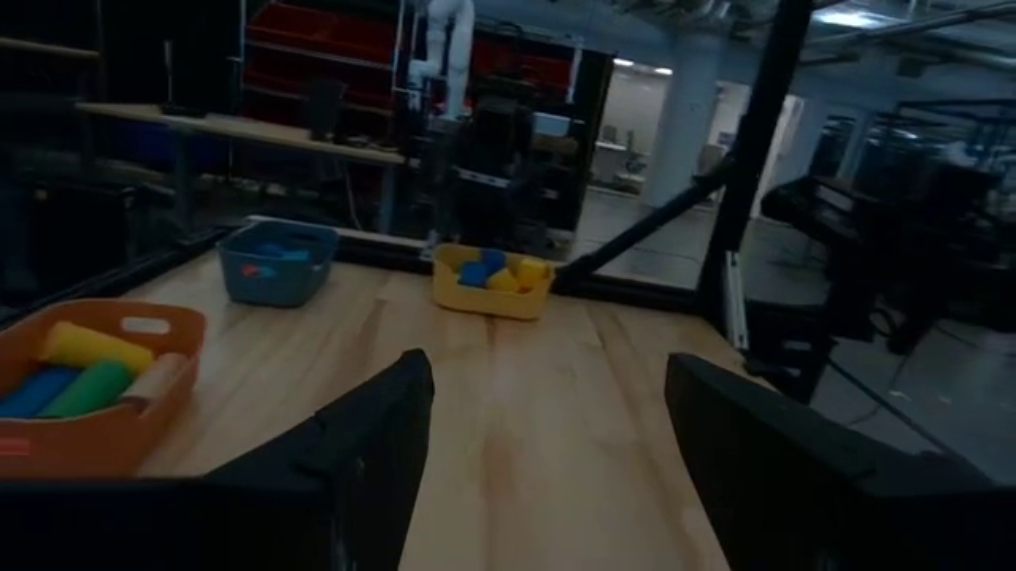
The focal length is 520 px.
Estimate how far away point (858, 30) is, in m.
3.739
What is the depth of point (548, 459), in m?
0.393
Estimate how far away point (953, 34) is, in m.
3.646
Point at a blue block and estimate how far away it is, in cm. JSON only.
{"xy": [473, 270], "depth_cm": 66.0}
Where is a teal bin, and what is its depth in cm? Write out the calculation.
Pixel: (262, 264)
Edge pixels: (221, 258), (329, 268)
Apparent size = √((329 - 221)² + (268 - 258)²) = 108 px
Real size ≈ 11.4 cm
Distance = focal length × real size / apparent size = 520 × 11.4 / 108 = 54.9 cm
